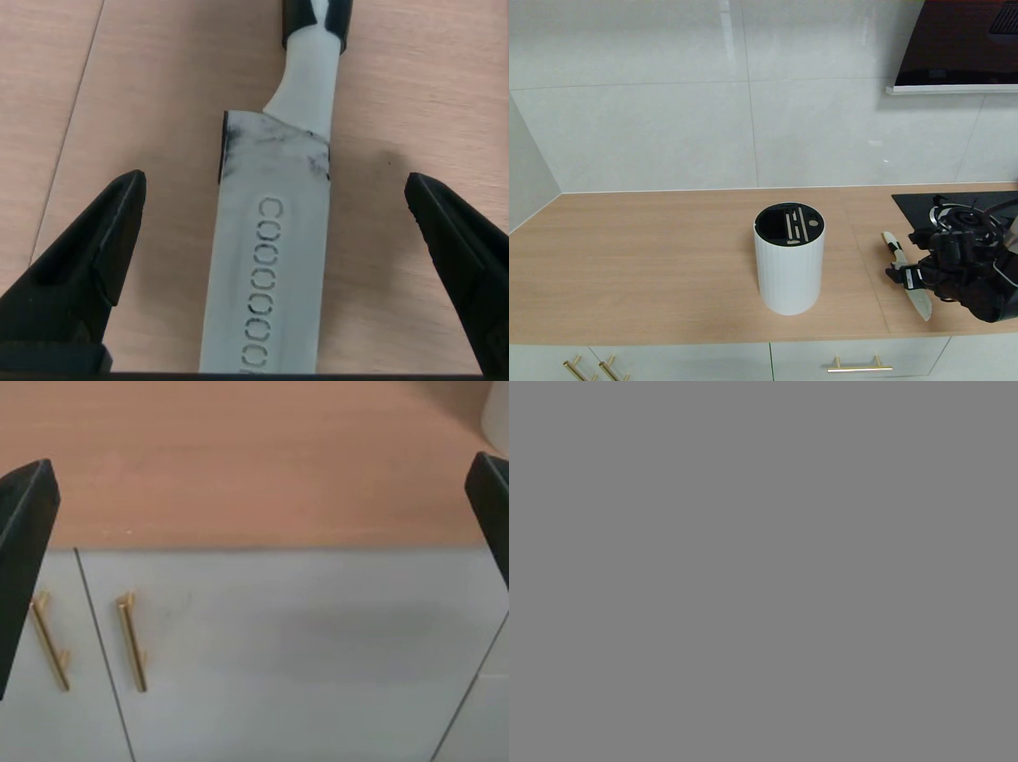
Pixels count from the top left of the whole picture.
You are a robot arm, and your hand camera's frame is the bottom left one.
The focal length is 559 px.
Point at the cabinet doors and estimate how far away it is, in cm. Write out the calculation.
Pixel: (276, 682)
Edges: (110, 668), (477, 665)
Apparent size = sqrt((477 - 110)^2 + (668 - 665)^2) = 367 px
True size ≈ 38.5 cm
Depth = focal length * true size / apparent size = 559 * 38.5 / 367 = 58.6 cm
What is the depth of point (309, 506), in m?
0.44
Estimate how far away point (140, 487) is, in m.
0.46
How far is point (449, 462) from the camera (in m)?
0.48
